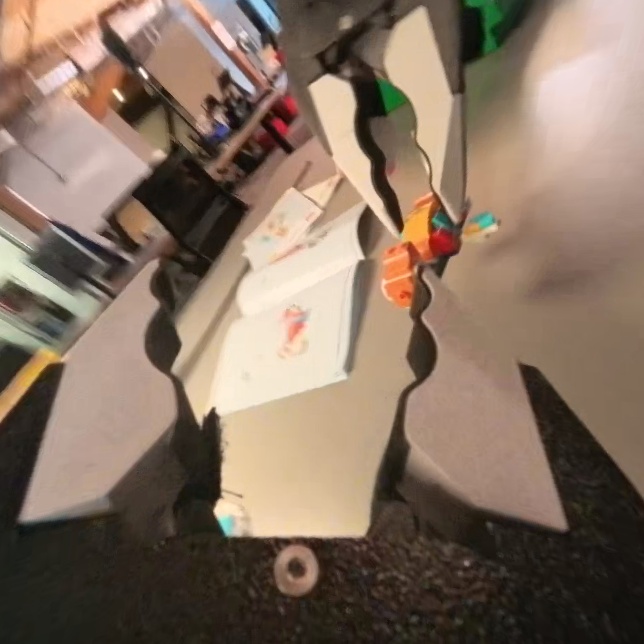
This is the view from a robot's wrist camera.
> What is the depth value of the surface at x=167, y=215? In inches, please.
79.9 inches
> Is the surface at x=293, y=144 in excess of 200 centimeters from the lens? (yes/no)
yes
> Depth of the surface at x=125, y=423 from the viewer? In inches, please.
2.8 inches
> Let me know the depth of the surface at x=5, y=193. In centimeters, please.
401.8 centimeters
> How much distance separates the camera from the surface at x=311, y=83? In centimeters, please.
21.0 centimeters
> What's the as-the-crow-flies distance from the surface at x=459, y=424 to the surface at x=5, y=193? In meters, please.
5.577 meters
